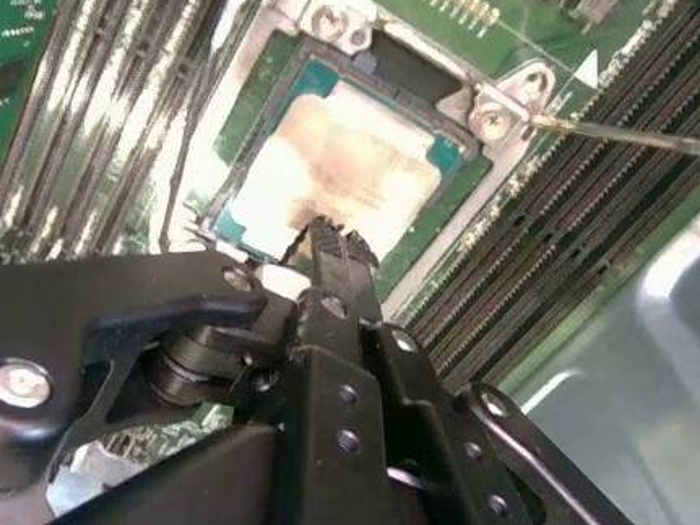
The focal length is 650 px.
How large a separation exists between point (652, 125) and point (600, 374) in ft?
0.23

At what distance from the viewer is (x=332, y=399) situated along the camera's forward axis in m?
0.09

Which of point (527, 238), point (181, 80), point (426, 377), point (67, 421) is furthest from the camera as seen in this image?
point (527, 238)

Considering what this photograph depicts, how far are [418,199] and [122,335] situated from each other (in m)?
0.10

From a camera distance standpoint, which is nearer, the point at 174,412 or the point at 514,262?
the point at 174,412

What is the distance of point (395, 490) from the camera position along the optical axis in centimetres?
8.8

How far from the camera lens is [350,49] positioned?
153mm

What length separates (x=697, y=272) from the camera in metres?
0.18

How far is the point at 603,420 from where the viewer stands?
183 mm

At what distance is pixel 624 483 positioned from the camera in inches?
6.58

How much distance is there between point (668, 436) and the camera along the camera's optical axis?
0.16m

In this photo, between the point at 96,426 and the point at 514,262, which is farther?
the point at 514,262

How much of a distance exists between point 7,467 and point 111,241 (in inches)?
4.75

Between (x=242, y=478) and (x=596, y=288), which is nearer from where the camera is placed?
(x=242, y=478)

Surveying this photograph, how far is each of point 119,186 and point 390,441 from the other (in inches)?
4.08

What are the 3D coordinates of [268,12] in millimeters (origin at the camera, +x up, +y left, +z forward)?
(57, 19, 149)

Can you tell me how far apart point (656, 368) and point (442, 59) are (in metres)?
0.10

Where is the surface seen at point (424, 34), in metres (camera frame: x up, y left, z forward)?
(0.053, -0.017, 0.155)

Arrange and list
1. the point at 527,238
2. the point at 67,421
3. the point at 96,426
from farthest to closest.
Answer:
the point at 527,238
the point at 96,426
the point at 67,421

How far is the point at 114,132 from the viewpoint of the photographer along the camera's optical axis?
15.9cm

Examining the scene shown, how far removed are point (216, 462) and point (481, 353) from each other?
0.465 feet

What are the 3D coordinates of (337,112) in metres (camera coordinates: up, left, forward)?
(0.035, 0.003, 0.157)

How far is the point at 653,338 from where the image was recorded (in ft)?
0.59
